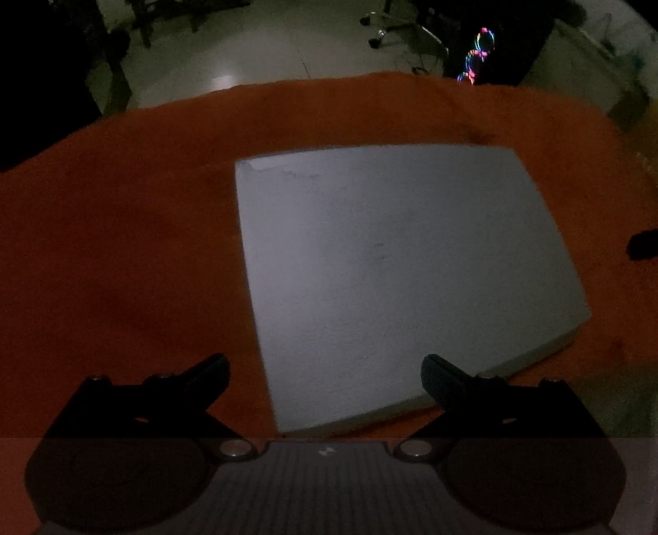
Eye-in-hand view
Question: Between the spot at 199,174 and the spot at 314,259, which is further from where the shot was taken?
Answer: The spot at 199,174.

Question: Between the spot at 399,67 and the spot at 236,225, which is further from where the shot was taken?
Answer: The spot at 399,67.

Question: Between the spot at 322,175 and the spot at 355,429, which is further from where the shot was taken?
Answer: The spot at 322,175.

Question: What depth would a depth sensor at the camera report for the spot at 205,275, in metres?
Answer: 0.270 metres.

Question: For the log: distance between the spot at 314,259 and the spot at 322,175, in metres?
Answer: 0.088 metres.

